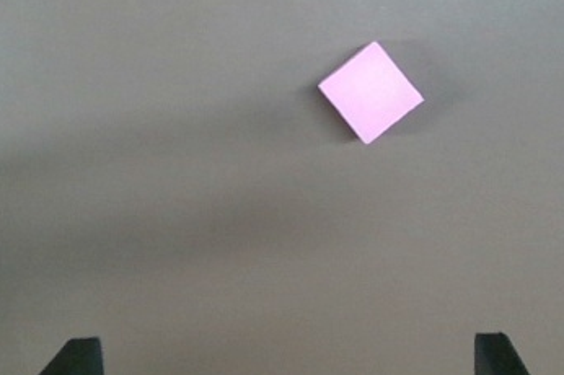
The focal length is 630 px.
Question: With a tolerance of 1 in, is the gripper pointed at the pink matte cube near (370, 93)? Write 1 for yes and 0 for no.
Answer: 0

Question: How much further along its pointing direction must the tool tip go to reach the level of the pink matte cube near (370, 93)? Use a full sentence.
Answer: The fingertips would come level with the pink matte cube near (370, 93) after a forward move of 13.9 in.

